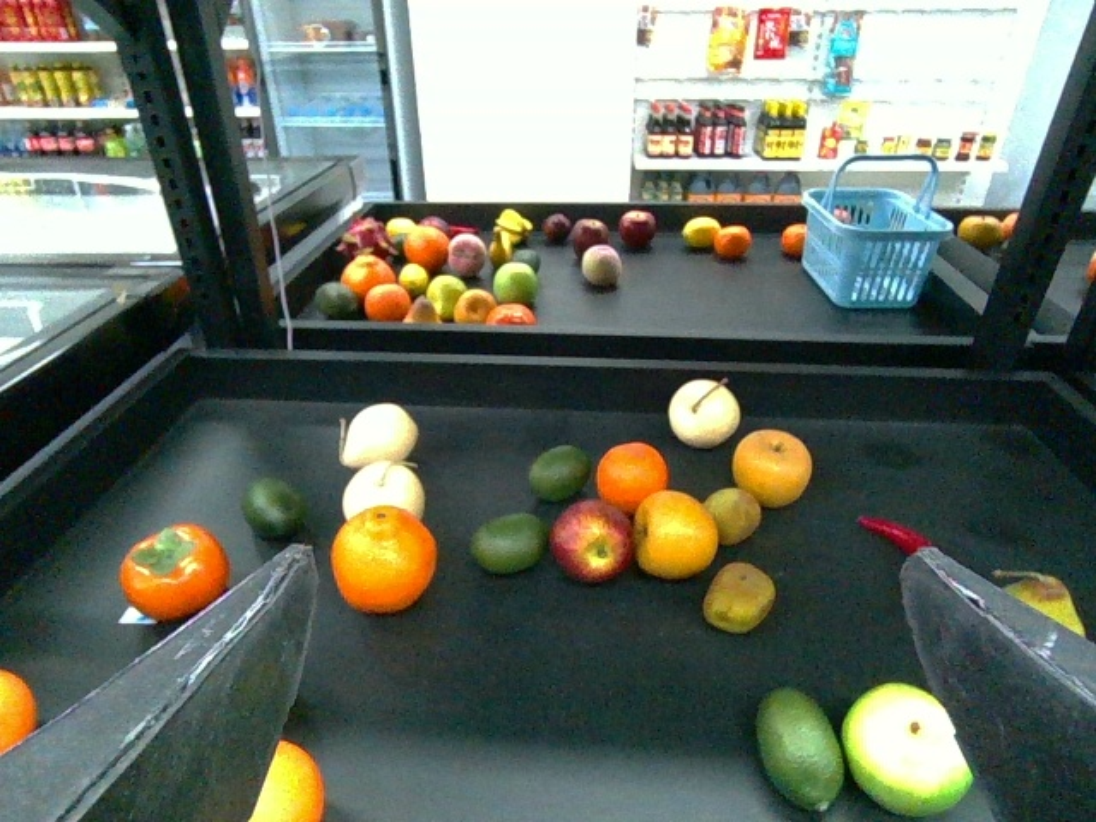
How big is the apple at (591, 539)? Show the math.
Real span ≈ 8.0 cm
Edge pixels: (564, 512), (622, 571)
Span in pixels = sqrt((622 - 564)^2 + (571 - 512)^2) = 83 px
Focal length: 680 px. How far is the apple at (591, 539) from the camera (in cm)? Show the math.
Distance from the camera = focal length * real span / span in pixels = 680 * 8.0 / 83 = 65.5 cm
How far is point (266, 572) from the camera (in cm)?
9.0
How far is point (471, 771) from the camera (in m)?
0.520
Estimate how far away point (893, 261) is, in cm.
132.3
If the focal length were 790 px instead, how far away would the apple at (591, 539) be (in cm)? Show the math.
Distance from the camera = focal length * real span / span in pixels = 790 * 8.0 / 83 = 76.1 cm
